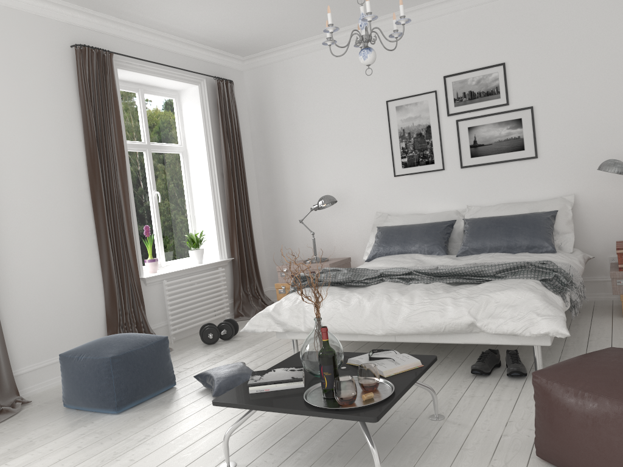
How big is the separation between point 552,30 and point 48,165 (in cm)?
451

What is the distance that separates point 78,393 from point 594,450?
2888 millimetres

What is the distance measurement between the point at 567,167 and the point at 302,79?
2994mm

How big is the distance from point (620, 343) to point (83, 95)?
14.7 ft

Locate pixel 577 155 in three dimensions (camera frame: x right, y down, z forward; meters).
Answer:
(2.42, -0.71, 4.91)

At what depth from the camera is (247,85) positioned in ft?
21.6

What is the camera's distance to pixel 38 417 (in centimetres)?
345

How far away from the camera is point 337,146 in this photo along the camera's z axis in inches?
239

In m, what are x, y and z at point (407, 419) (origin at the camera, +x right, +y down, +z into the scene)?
(0.49, 0.95, 2.76)

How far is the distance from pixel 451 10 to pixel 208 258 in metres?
3.63

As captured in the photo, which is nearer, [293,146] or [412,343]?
[412,343]

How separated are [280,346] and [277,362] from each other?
0.45 meters

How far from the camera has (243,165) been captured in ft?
20.6

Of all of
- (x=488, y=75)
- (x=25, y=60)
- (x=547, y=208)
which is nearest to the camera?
(x=25, y=60)

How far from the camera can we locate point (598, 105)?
4788 mm

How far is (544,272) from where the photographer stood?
339 cm

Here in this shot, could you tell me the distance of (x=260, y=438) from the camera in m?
2.74

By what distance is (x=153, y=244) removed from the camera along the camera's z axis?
5.60m

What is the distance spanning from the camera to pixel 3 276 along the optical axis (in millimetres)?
3870

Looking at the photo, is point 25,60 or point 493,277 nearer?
point 493,277

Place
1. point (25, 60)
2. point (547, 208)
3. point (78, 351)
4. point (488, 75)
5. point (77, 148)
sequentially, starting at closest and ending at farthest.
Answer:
point (78, 351) < point (25, 60) < point (77, 148) < point (547, 208) < point (488, 75)

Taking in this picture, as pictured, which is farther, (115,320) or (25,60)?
(115,320)

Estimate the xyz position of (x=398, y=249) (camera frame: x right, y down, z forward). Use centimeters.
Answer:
(83, 15, 511)
